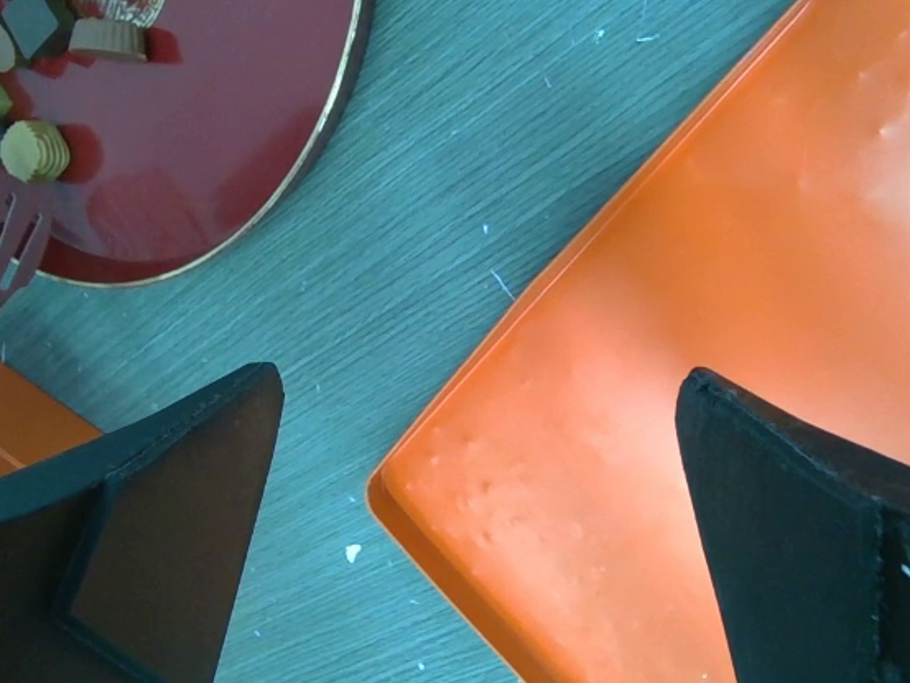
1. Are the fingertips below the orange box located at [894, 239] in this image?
Yes
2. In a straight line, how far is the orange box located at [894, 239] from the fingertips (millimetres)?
176 millimetres
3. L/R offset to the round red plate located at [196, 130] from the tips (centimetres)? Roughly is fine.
Left: 13 centimetres
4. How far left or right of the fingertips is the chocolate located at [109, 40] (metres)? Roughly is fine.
Left: 0.16 metres
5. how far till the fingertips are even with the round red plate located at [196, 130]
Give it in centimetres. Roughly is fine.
19 centimetres
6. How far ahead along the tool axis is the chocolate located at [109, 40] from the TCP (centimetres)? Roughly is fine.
21 centimetres
